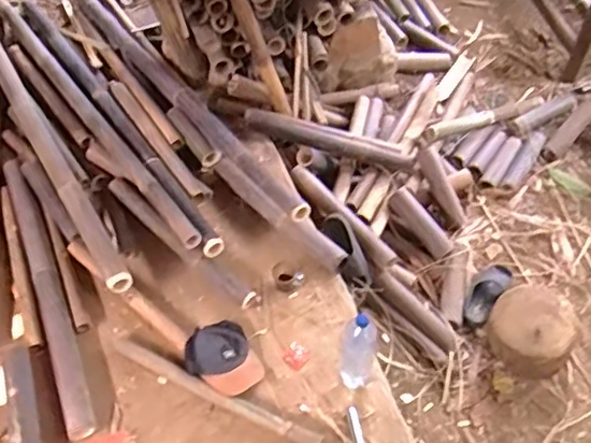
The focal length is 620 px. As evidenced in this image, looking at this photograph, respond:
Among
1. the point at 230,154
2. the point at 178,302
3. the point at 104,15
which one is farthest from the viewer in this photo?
the point at 104,15

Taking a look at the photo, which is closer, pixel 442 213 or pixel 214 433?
pixel 214 433

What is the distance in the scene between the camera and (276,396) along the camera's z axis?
1.741 meters

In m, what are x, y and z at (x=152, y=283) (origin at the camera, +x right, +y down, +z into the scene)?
(-0.447, 0.192, 1.922)

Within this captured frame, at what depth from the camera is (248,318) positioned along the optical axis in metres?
1.861

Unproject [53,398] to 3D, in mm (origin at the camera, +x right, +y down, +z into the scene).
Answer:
(-661, 482, 1683)

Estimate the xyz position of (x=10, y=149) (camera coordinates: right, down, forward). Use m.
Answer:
(-1.013, -0.254, 2.190)

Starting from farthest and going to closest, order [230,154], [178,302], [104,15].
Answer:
[104,15], [230,154], [178,302]

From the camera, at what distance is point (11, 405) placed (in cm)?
166.8

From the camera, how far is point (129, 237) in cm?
196.4

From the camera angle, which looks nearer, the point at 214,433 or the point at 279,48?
the point at 214,433

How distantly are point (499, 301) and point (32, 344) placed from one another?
1.446 meters

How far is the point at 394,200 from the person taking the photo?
2268 millimetres

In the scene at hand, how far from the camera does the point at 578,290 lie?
2145 millimetres

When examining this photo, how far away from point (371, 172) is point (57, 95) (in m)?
1.235

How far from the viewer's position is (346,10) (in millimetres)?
2289

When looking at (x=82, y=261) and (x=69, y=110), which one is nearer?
(x=82, y=261)

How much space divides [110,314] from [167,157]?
0.565 meters

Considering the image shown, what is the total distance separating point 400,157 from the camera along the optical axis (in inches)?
91.57

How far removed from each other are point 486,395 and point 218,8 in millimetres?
1529

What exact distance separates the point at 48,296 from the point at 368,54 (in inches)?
59.27

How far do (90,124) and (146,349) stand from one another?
2.797 feet

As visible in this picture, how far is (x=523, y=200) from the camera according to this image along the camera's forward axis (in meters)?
2.371
